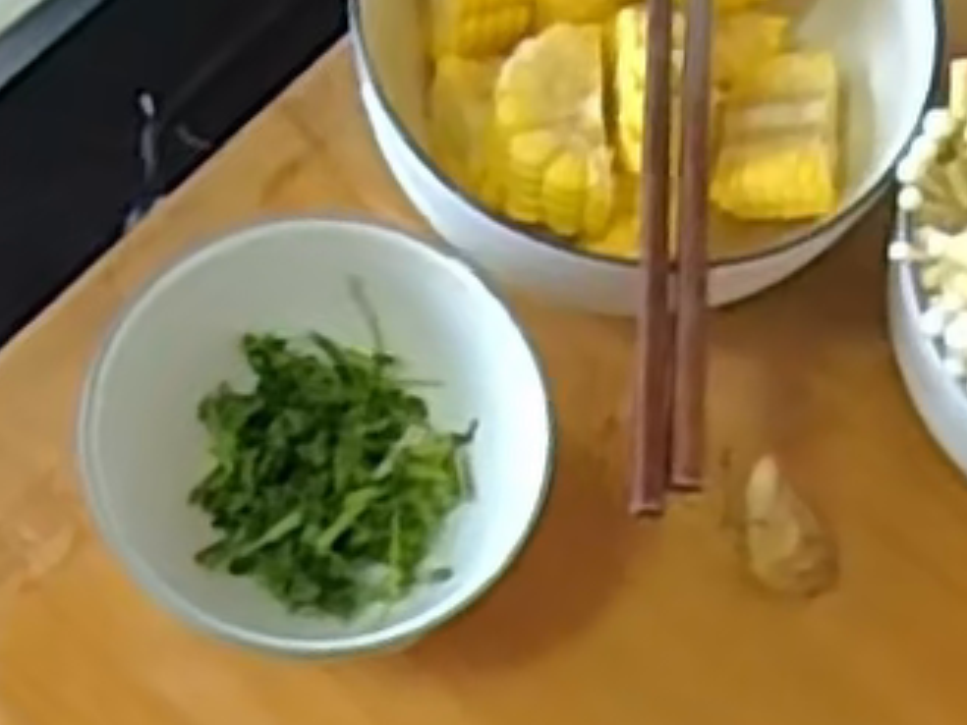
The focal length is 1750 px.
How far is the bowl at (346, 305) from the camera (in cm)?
45.8
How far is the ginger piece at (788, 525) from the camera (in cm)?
47.4
